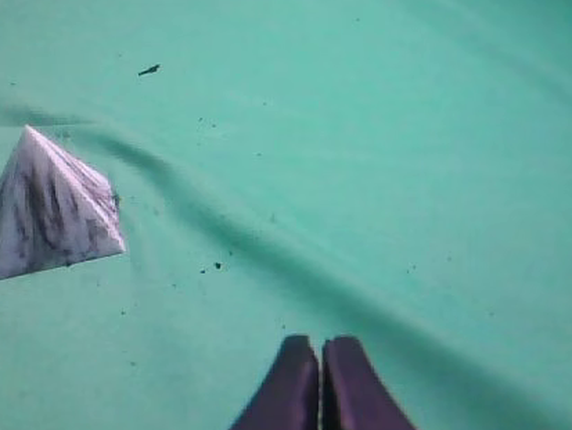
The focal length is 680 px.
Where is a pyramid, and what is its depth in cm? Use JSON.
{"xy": [51, 210], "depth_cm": 31.5}
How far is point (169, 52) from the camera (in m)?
0.48
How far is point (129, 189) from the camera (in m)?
0.36
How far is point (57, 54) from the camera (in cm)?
47.5
